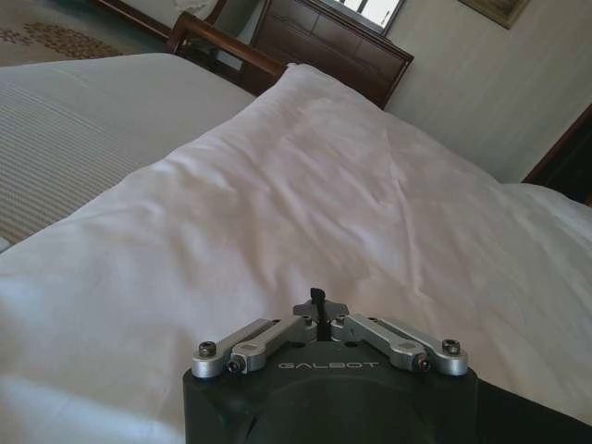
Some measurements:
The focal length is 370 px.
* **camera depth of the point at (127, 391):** 17.7 centimetres
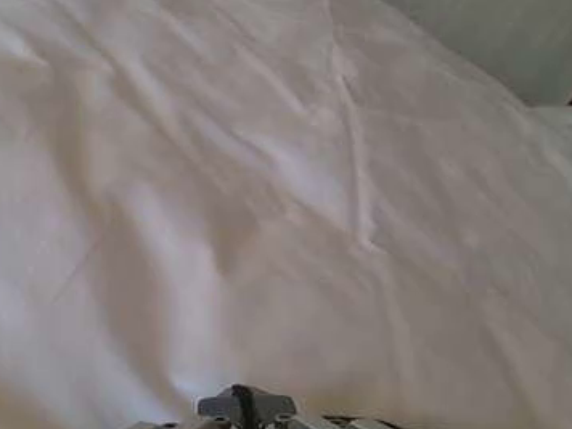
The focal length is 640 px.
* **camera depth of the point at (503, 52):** 357.6 centimetres
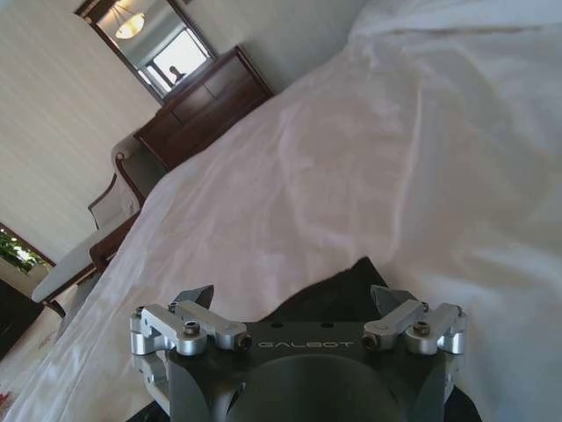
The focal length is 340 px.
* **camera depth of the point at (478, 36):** 53.3 centimetres
